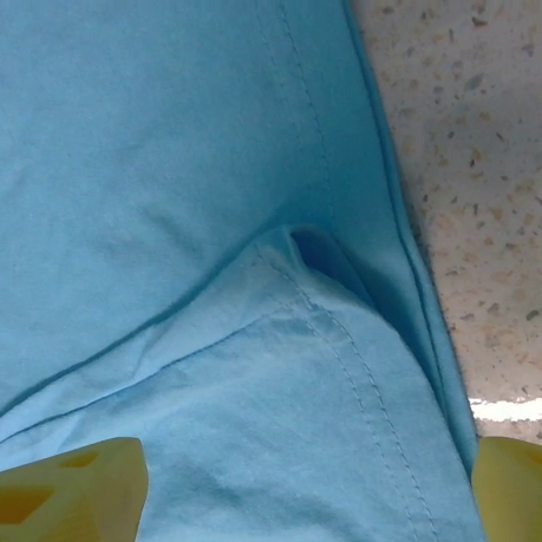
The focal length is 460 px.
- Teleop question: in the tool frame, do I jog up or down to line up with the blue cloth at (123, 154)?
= up
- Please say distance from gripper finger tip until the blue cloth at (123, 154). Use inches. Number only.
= 4.3
